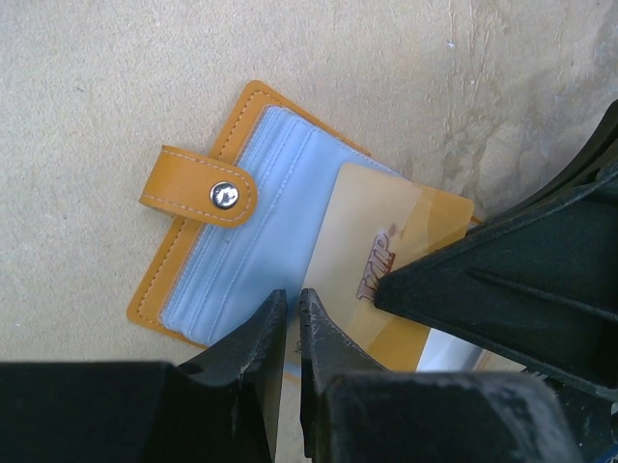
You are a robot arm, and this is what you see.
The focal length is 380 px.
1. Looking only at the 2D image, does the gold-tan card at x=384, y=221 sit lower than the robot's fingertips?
No
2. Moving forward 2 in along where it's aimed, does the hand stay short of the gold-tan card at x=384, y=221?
No
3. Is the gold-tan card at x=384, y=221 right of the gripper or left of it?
Right
